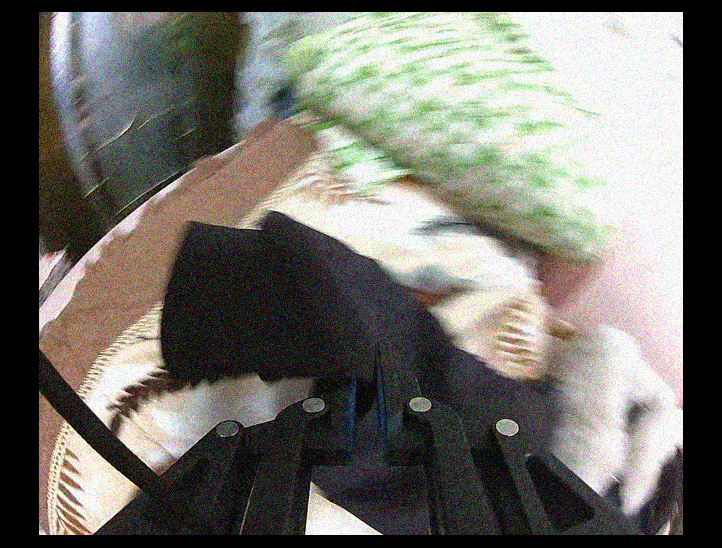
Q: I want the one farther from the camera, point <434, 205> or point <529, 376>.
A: point <434, 205>
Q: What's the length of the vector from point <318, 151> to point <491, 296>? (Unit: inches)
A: 12.6
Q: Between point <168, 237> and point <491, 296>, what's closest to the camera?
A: point <168, 237>
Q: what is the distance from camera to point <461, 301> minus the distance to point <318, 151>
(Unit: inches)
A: -2.8
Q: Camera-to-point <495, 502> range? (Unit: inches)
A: 1.8
